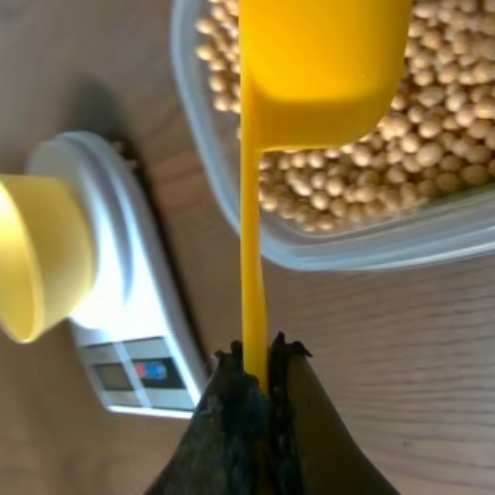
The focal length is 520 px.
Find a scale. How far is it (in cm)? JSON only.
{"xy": [136, 350], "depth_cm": 36.6}
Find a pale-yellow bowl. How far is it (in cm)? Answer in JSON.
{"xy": [27, 226], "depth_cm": 30.5}
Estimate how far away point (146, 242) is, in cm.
33.4
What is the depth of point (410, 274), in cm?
21.8
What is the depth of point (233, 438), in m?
0.069
